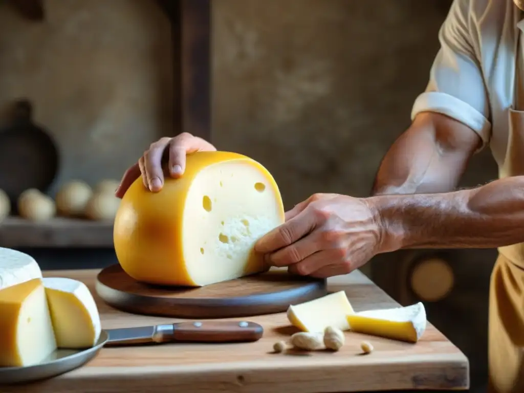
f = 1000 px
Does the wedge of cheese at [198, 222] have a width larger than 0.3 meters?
no
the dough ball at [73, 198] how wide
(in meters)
0.08 meters
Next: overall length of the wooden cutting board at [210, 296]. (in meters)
0.28 meters
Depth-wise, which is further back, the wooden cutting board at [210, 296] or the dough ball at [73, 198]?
the dough ball
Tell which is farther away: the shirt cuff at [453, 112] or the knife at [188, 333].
the shirt cuff
